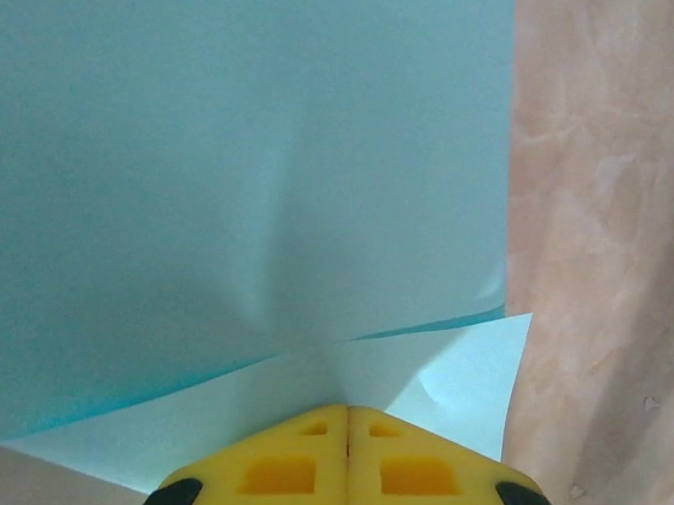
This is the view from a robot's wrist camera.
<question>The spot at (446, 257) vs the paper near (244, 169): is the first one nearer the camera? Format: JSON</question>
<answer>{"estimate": false}</answer>
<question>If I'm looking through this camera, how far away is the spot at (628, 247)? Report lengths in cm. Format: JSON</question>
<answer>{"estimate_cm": 15.3}</answer>
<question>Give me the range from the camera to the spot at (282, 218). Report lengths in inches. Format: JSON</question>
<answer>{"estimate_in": 3.2}</answer>
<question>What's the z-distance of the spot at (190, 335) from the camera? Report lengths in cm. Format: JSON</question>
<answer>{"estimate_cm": 7.5}</answer>
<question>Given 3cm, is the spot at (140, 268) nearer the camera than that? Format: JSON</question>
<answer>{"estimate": false}</answer>
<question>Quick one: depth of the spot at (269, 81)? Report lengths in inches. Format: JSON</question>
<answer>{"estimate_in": 3.0}</answer>
